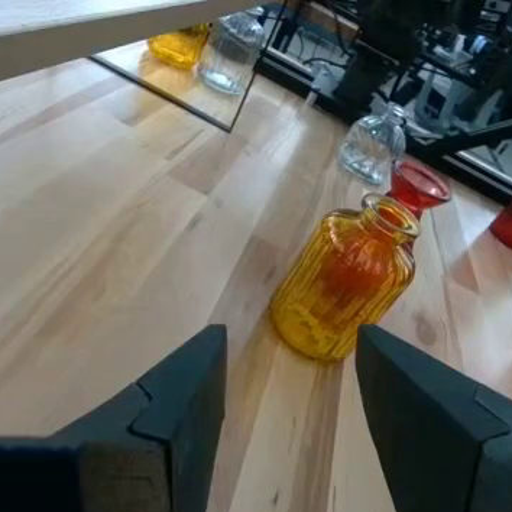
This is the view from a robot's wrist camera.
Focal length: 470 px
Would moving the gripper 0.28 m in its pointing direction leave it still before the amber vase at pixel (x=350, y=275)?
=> no
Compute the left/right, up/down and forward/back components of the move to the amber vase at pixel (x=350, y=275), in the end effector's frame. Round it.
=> right: 0.04 m, down: 0.04 m, forward: 0.14 m
